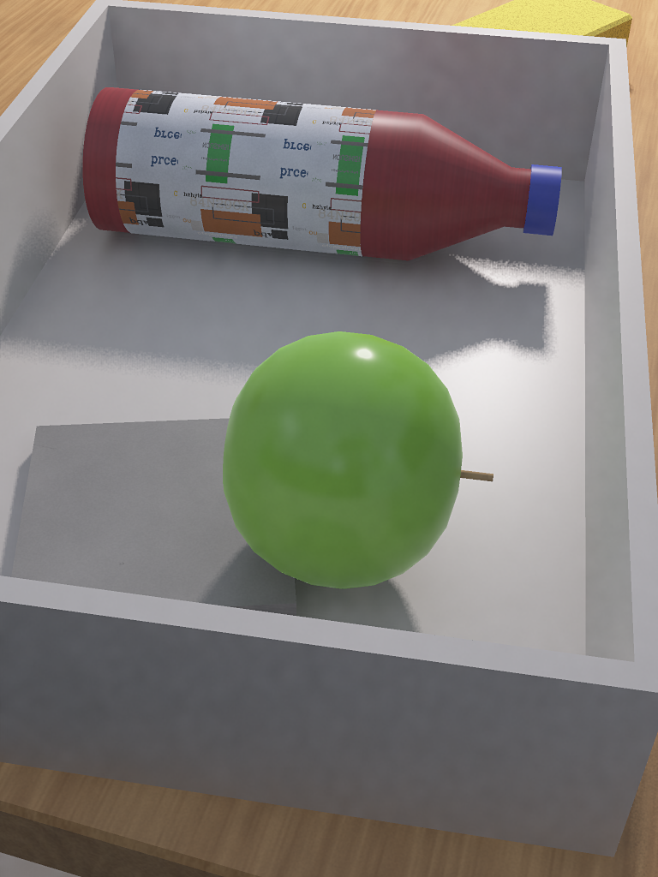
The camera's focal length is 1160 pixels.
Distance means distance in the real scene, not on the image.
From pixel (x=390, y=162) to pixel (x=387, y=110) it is 11 cm.
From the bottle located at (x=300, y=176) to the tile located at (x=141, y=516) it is 18 cm.
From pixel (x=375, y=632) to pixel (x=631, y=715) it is 6 cm.
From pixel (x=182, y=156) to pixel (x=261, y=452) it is 21 cm.
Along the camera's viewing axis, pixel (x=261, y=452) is 34 cm out.
